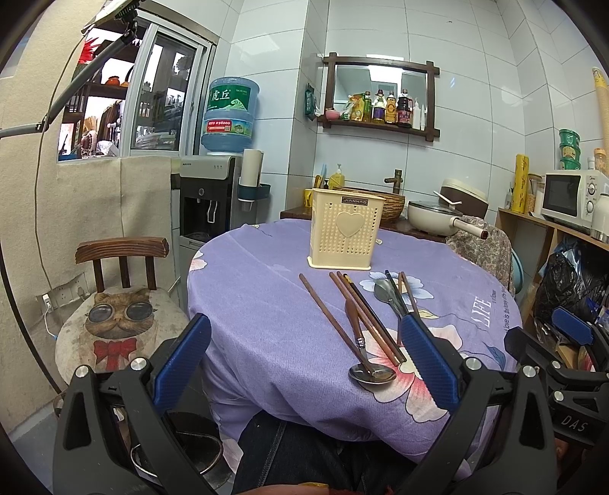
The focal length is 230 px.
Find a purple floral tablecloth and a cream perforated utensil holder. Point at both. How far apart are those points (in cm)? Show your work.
Purple floral tablecloth: at (267, 324), depth ≈ 27.9 cm
Cream perforated utensil holder: at (345, 228), depth ≈ 45.3 cm
Offset across the image ≈ 18.2 cm
Depth offset = 45.3 - 27.9 = 17.4 cm
Straight-line distance = √(offset across the image² + depth offset²) = √(18.2² + 17.4²) = 25.2 cm
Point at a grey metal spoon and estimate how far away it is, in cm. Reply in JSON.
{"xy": [386, 294], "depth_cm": 36.9}
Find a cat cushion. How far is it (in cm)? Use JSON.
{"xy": [118, 316], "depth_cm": 35.6}
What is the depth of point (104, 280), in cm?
70.5
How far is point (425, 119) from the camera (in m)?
1.146
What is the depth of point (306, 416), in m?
0.197
